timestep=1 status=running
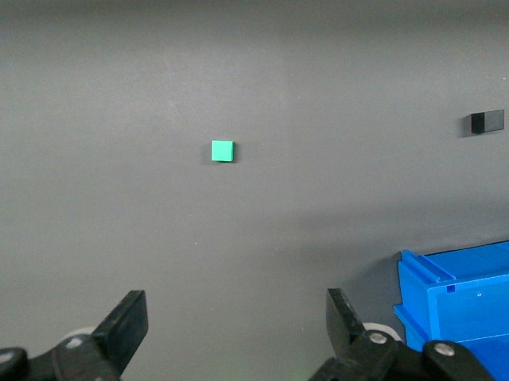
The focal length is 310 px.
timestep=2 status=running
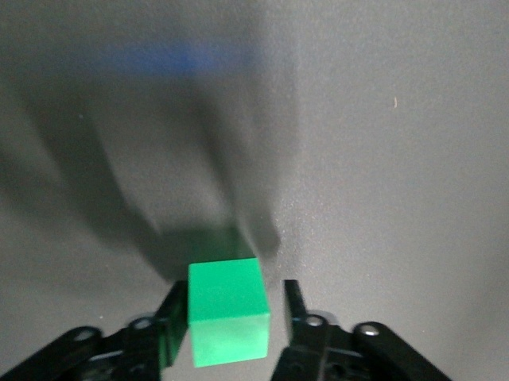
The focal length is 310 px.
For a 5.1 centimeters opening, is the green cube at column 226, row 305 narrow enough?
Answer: yes
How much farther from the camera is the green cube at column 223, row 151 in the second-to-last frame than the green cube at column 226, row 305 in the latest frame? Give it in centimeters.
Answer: 43.0 centimeters
